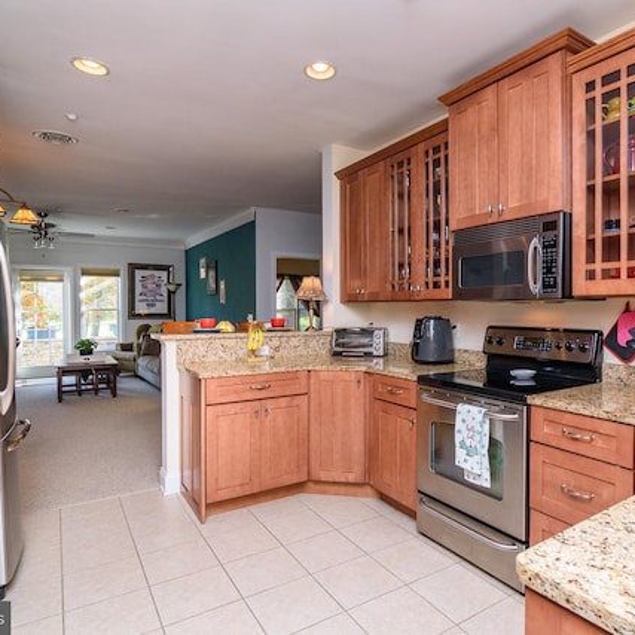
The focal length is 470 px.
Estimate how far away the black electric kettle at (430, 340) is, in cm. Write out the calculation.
Edge pixels: (432, 315), (432, 364)
Physical size: about 32.9 cm
Size in pixels = 364 - 315 = 49 px
Distance from the camera = focal length * physical size / size in pixels = 470 * 32.9 / 49 = 315.6 cm
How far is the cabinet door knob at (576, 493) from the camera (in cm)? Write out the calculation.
Edge pixels: (560, 488), (594, 498)
Physical size: about 14.4 cm
Size in pixels = sqrt((594 - 560)^2 + (498 - 488)^2) = 35 px
Distance from the camera = focal length * physical size / size in pixels = 470 * 14.4 / 35 = 193.4 cm
